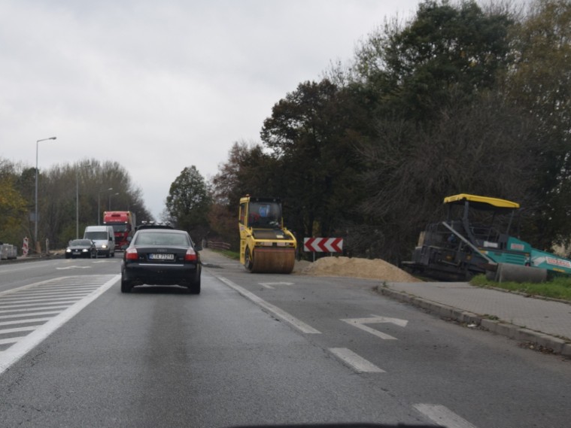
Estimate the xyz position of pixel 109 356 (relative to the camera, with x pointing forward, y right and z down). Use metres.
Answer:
(7.91, -2.00, 1.61)

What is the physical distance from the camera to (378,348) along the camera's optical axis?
8796 mm

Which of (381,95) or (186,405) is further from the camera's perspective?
(381,95)

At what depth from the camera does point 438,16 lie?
4168 cm

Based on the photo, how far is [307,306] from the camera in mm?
14190

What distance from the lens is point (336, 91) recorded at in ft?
152

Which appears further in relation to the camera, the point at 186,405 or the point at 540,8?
the point at 540,8

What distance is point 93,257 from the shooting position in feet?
172

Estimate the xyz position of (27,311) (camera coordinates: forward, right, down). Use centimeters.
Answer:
(1253, -463, 174)

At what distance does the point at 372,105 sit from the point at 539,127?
12272mm

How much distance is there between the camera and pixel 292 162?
144ft

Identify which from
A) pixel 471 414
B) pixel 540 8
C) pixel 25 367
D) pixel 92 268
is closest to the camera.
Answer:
pixel 471 414

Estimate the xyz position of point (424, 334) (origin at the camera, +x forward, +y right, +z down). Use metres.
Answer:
(10.40, 2.09, 1.81)

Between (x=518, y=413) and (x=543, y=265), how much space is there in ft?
62.2

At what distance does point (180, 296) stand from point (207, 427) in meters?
11.3

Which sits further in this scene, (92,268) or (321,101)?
(321,101)

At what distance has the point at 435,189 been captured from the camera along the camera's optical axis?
3461 cm

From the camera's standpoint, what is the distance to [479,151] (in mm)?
33117

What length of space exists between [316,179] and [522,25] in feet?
49.5

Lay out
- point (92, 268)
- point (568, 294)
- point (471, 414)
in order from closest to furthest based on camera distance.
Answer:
1. point (471, 414)
2. point (568, 294)
3. point (92, 268)

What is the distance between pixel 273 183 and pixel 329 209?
4.02 metres

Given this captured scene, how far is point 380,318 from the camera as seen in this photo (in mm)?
12352

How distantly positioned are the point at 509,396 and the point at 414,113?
35.9m
